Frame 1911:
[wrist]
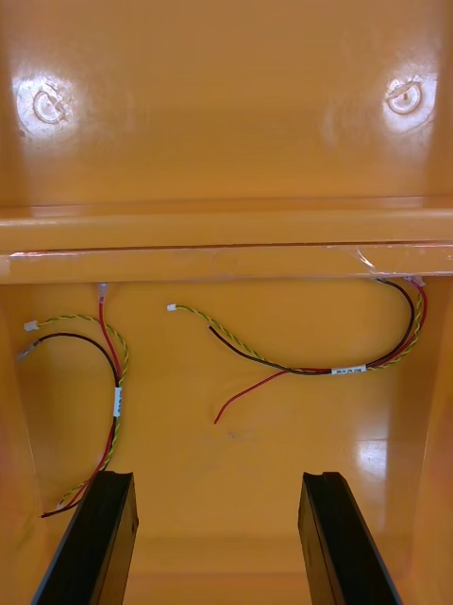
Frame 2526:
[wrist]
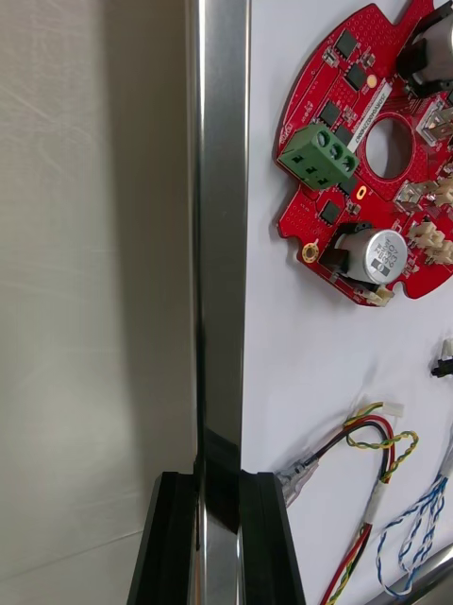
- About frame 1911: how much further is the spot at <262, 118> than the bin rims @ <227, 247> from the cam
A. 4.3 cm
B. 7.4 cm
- A
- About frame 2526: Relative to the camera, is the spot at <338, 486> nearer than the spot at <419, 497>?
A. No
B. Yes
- B
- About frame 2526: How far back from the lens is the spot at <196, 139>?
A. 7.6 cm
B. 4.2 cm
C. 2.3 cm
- A
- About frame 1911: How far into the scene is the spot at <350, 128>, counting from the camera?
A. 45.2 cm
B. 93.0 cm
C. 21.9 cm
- C
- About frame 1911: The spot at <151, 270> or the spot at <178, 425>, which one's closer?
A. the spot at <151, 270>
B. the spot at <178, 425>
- A
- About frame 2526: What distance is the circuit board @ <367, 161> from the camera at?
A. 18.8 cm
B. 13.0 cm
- B
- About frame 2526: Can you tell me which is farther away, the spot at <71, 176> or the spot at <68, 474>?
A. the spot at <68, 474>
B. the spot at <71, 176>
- A
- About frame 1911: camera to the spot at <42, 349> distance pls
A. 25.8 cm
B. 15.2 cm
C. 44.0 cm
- A
